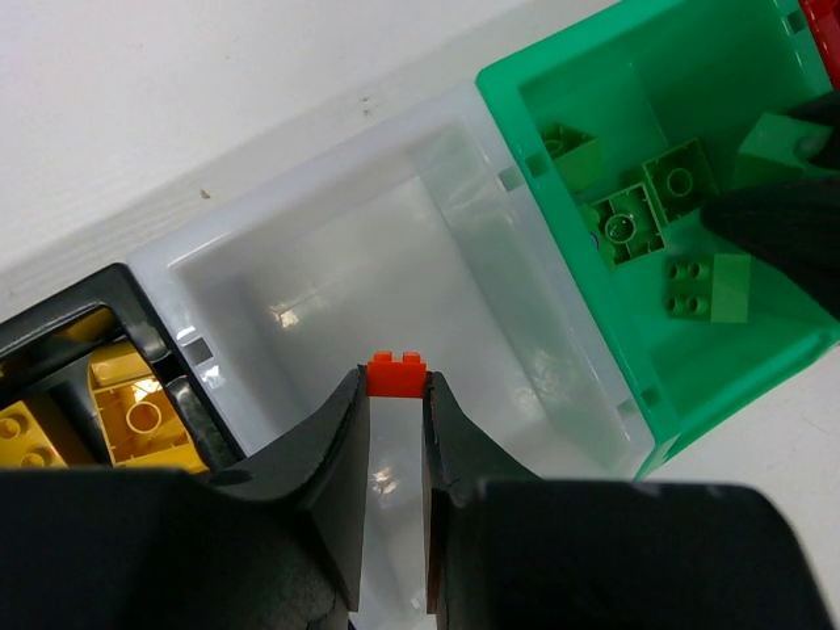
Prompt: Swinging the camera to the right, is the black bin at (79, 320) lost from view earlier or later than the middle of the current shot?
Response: earlier

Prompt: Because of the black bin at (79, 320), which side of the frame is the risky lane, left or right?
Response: left

